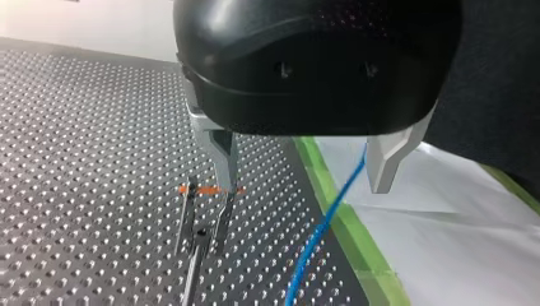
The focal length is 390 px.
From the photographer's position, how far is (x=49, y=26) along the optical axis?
0.814 meters

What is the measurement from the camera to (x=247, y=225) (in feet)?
1.519

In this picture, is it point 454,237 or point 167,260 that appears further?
point 454,237

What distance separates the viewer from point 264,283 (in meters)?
0.393

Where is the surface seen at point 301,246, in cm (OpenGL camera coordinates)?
(3.1, -9.5, -45.2)

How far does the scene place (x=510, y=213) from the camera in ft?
2.151

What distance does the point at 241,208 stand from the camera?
0.482m

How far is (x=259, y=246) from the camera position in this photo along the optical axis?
434 millimetres

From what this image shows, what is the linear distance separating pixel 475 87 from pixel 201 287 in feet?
2.169

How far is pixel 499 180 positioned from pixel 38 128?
31.35 inches

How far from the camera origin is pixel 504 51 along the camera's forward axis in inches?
28.03

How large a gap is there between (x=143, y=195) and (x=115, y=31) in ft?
1.630

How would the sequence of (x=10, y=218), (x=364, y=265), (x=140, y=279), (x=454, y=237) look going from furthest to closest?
(x=454, y=237) > (x=364, y=265) > (x=10, y=218) > (x=140, y=279)

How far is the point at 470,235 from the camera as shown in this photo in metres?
0.571

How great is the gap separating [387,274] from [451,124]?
48.2 centimetres

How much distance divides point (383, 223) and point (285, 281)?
0.194m

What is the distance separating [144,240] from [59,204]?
0.334ft

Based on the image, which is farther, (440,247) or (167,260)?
(440,247)

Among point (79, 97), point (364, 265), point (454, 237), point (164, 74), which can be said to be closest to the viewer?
point (364, 265)

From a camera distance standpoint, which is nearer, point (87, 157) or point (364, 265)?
point (364, 265)

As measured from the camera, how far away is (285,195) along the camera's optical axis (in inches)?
20.74

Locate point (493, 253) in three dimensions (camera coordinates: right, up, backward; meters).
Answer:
(0.310, -0.124, -0.549)

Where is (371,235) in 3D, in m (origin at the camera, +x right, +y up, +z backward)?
(0.126, -0.091, -0.503)
